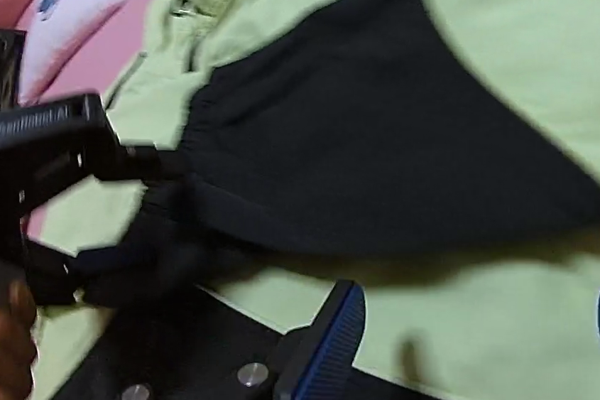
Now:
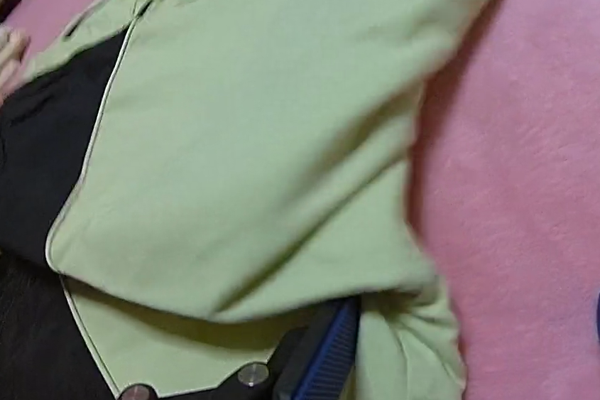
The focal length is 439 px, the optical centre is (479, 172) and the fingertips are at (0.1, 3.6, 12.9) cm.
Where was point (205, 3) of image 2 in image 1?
[269, 24]
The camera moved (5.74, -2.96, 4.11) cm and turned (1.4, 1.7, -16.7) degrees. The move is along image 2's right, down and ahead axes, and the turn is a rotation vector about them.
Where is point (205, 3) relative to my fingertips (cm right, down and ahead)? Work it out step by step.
In image 1: (269, 24)
Lens distortion: too large to triangulate
Depth ≈ 22.8 cm
Right of the camera ≈ -17.8 cm
Down from the camera ≈ -10.9 cm
From the fingertips = (right, down, depth) − fingertips = (-17.8, -10.9, 22.8) − (0.1, 3.6, 12.9) = (-17.9, -14.5, 9.9) cm
Between the fingers? no
